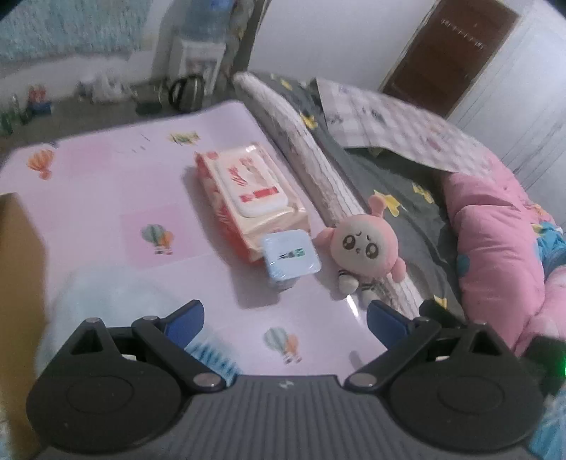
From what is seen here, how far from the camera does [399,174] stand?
1.904ft

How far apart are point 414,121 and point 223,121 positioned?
23.53 inches

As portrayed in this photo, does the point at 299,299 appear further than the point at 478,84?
No

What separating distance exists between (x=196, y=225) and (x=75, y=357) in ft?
1.020

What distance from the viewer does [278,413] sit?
4.9 centimetres

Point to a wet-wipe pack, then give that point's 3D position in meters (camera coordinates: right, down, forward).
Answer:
(249,198), at (-0.047, -0.057, 0.346)

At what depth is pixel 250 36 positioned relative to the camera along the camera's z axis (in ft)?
4.123

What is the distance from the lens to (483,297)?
382 mm

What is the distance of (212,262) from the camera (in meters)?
0.332

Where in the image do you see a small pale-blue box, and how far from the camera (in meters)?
[291, 259], 0.305 meters

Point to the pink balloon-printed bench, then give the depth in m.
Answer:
(106, 198), 0.325 m

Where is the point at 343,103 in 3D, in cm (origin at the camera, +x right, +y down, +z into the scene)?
(14.7, -35.2, 60.0)

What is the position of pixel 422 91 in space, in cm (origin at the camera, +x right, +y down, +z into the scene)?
(131.0, -143.3, 199.8)

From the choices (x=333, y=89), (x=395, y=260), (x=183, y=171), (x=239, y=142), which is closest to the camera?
(x=395, y=260)

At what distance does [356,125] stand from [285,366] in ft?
1.699

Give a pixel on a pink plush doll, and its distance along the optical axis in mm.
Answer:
(364, 248), 325 mm

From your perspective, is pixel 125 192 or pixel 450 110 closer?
pixel 125 192

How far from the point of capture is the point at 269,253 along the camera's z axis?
0.303 metres

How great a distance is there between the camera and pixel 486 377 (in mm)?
49

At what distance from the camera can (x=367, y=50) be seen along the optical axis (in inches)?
69.80

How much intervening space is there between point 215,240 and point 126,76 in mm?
1562
